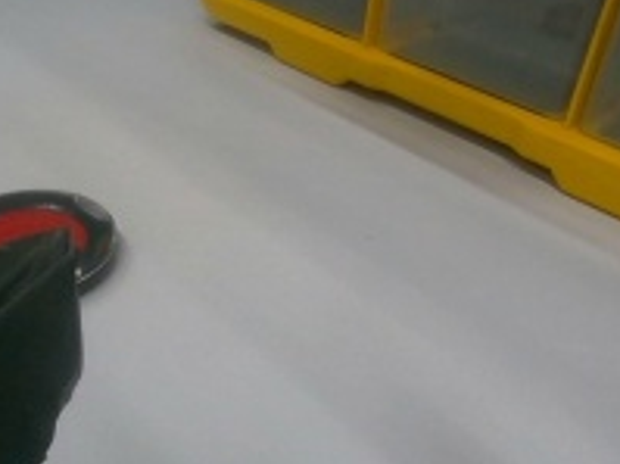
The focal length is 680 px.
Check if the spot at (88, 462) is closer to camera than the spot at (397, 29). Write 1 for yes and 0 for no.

1

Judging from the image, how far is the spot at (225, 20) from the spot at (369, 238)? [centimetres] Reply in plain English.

Around 23.1 cm, point to point.

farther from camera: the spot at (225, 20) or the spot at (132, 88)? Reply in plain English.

The more distant is the spot at (225, 20).

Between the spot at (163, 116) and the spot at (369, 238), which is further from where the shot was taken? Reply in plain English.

I think the spot at (163, 116).

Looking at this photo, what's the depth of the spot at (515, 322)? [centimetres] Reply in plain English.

Around 23.6 cm.

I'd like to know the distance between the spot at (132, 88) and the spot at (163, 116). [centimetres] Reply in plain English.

Roughly 3.8 cm.

